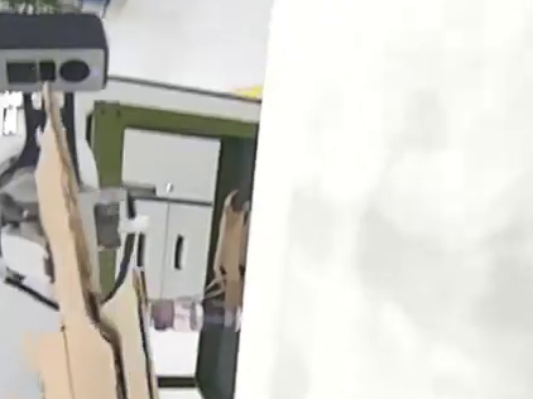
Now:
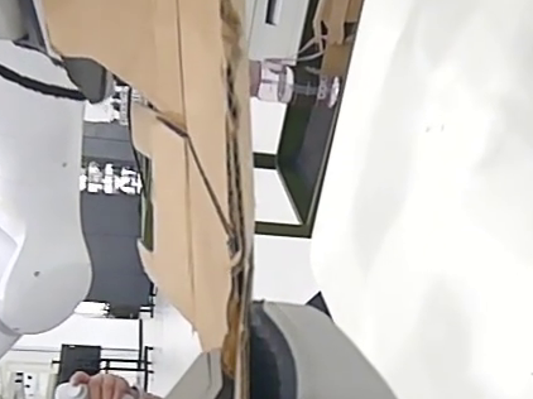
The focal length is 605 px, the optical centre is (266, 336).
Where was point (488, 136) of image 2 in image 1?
[347, 338]
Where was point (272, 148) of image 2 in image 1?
[189, 370]
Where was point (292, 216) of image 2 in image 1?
out of view
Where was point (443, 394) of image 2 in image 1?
out of view
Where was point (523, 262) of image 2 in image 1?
out of view
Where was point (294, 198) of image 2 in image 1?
out of view
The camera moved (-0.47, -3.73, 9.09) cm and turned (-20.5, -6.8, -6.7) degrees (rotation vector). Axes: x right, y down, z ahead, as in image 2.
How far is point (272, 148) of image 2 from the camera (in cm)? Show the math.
Same point in image 1: (189, 370)
Lens distortion: small
With the camera's turn undone = (189, 370) rotated by (20.5, 6.8, 6.7) degrees = (269, 143)
Disparity in y = 143 − 148 = -5 px, too small to triangulate
Depth by eye ≈ 136.0 cm
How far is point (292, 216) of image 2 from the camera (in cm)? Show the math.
Same point in image 1: out of view, so can't triangulate
Depth by eye ≈ 121.7 cm
